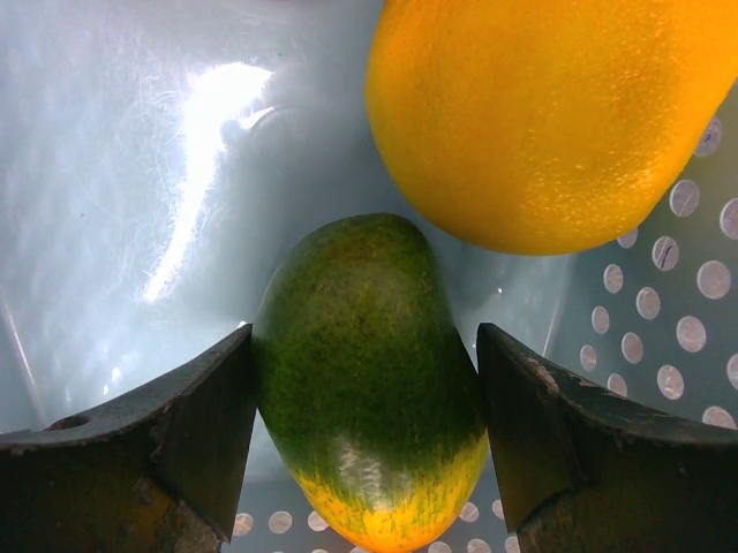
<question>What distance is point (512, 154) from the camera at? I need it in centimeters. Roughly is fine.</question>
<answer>9 cm</answer>
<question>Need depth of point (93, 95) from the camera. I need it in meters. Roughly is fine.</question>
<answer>0.12 m</answer>
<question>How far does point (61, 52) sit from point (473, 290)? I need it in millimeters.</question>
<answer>136 mm</answer>
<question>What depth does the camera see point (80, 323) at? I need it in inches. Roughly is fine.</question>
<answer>6 in</answer>
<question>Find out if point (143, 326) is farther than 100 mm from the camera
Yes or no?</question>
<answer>yes</answer>
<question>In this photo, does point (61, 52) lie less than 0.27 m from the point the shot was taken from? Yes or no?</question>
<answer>yes</answer>
